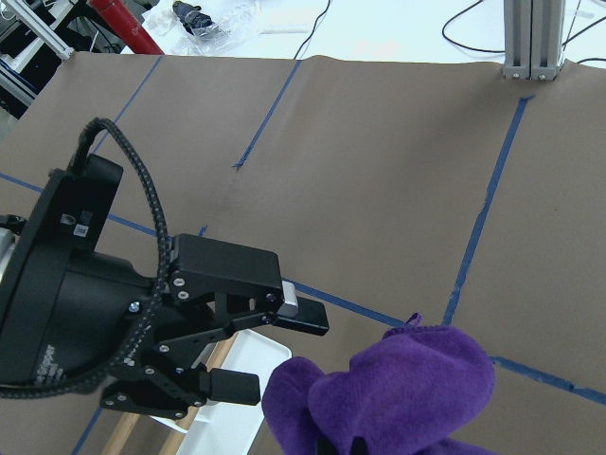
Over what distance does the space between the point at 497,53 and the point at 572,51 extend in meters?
0.116

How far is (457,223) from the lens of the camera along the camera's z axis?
21.34 inches

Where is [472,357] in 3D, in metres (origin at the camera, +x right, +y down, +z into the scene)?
(0.068, 0.053, 0.177)

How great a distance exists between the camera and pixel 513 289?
479 mm

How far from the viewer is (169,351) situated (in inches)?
9.68

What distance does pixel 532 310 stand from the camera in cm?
46.2

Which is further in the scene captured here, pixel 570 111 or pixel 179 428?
pixel 570 111

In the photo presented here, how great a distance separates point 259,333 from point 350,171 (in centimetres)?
26.6

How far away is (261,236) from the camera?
2.157ft

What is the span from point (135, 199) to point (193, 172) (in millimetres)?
128

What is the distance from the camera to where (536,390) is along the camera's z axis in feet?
1.402

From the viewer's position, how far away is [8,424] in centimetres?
68.2

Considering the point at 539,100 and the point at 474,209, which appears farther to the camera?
the point at 539,100

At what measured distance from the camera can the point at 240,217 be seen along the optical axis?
2.273 feet

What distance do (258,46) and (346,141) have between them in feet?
1.729

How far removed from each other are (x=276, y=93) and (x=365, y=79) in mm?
168

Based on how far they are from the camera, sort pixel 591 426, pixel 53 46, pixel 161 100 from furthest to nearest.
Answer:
pixel 53 46 → pixel 161 100 → pixel 591 426

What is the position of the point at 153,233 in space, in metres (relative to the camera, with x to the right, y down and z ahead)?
(-0.260, 0.013, 0.756)

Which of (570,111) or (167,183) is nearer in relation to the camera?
(570,111)

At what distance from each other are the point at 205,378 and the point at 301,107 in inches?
22.56

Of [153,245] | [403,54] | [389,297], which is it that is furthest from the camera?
[403,54]

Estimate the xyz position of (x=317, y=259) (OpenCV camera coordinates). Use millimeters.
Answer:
(18, 45, 599)

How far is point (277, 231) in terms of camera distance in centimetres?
65.0
